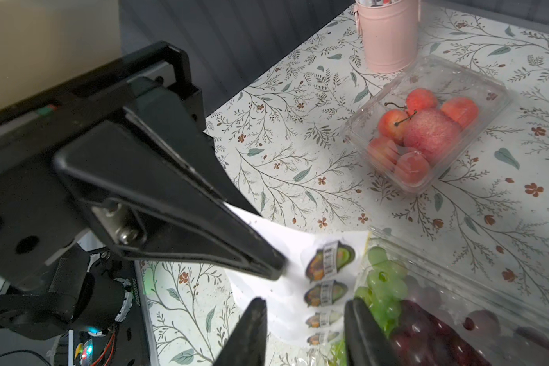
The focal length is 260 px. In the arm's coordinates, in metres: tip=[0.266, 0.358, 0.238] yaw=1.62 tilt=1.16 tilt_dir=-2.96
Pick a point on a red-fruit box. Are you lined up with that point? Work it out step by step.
Red-fruit box: pixel (415, 126)
Spot straight below the gripper: (316, 317)
Offset right in the picture: about 0.089 m
Offset up in the picture: about 0.219 m
Picture right, in the arm's axes = (cos(yaw), sin(yaw)) = (cos(1.62), sin(1.62)) = (-0.049, 0.999)
Picture up, in the arm's axes = (-sin(yaw), cos(yaw)) = (-0.999, -0.049)
Move = offset right * picture right + offset up * picture up = 0.089 * (-0.049, 0.999) + 0.219 * (-0.999, -0.049) = (-0.223, 0.078) m
New position = tip + move = (0.266, 0.358) + (-0.223, 0.078) = (0.043, 0.436) m
Distance to move = sqrt((-0.223)^2 + 0.078^2) = 0.236 m
Lined up (within 0.02 m)? 0.236 >= 0.02, so no
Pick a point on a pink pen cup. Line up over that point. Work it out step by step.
Pink pen cup: pixel (387, 24)
Spot straight below the gripper: (316, 317)
Offset right in the picture: about 0.086 m
Offset up in the picture: about 0.391 m
Picture right, in the arm's axes = (cos(yaw), sin(yaw)) = (cos(1.62), sin(1.62)) = (-0.049, 0.999)
Picture up, in the arm's axes = (-sin(yaw), cos(yaw)) = (-0.999, -0.049)
Move = offset right * picture right + offset up * picture up = 0.086 * (-0.049, 0.999) + 0.391 * (-0.999, -0.049) = (-0.395, 0.067) m
New position = tip + move = (0.266, 0.358) + (-0.395, 0.067) = (-0.129, 0.425) m
Distance to move = sqrt((-0.395)^2 + 0.067^2) = 0.401 m
Lined up before the move (within 0.02 m)? 0.401 >= 0.02, so no
